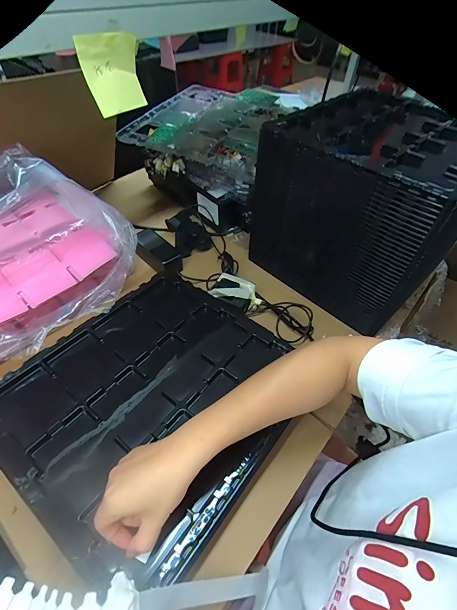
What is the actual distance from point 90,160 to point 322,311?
748mm

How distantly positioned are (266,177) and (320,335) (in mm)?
332

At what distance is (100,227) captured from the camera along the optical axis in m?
0.582

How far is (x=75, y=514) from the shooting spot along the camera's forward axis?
351mm

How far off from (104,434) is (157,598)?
0.603 feet

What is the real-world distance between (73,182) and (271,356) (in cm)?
46.6

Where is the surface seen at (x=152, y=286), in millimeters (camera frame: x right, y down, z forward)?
(-141, -34, 587)

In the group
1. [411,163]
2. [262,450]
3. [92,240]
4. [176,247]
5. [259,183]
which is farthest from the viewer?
[176,247]

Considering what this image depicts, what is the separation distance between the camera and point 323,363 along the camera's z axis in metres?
0.364

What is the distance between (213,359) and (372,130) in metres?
0.509

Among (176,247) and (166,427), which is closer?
(166,427)

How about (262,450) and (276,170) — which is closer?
(262,450)

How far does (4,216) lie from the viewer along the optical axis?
592 millimetres

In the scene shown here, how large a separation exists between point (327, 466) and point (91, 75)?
2.226ft

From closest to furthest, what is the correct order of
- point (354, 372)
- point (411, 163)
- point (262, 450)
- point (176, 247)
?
point (354, 372), point (262, 450), point (411, 163), point (176, 247)

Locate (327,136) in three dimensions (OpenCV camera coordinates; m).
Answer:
(0.176, -0.299, 0.557)

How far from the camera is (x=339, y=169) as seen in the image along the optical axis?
47.8cm

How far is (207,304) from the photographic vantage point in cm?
55.4

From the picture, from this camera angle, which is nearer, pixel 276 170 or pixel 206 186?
pixel 276 170

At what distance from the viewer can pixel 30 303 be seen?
0.497 metres

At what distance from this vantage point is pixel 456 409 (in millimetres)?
261

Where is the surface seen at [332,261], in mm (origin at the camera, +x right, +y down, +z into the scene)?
(208, -88, 633)

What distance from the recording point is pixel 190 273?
76.1 centimetres
